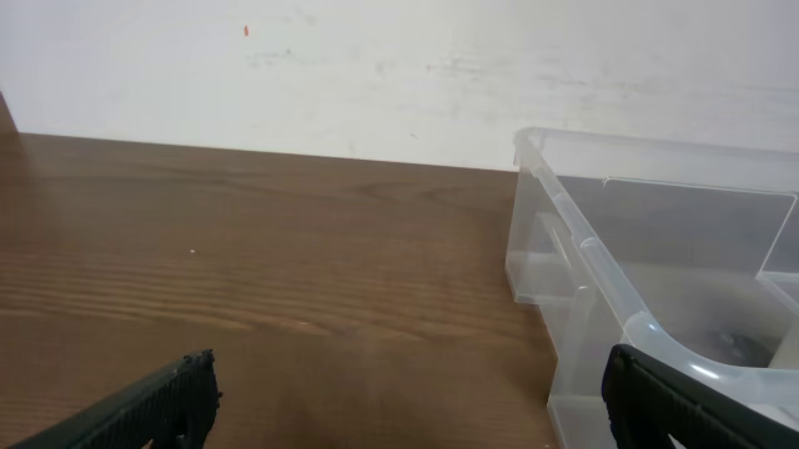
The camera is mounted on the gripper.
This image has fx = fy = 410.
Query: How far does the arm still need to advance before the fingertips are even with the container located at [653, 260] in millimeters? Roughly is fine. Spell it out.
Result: two hundred ninety millimetres
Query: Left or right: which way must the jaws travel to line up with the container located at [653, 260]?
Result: right
